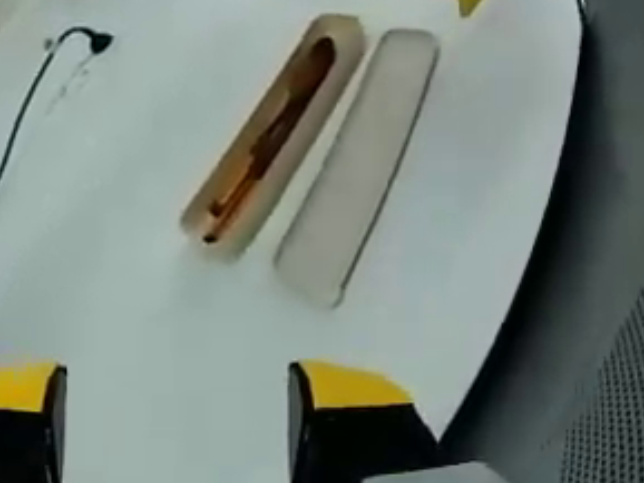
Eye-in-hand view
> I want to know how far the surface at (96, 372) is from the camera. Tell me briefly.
Roughly 338 mm.
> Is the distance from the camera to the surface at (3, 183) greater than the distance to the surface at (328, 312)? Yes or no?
Yes
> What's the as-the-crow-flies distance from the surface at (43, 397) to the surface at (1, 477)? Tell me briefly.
28 mm
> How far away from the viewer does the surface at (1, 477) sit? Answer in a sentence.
That's 59 mm.
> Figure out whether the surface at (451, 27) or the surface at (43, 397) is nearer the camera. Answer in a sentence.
It looks like the surface at (43, 397) is nearer.
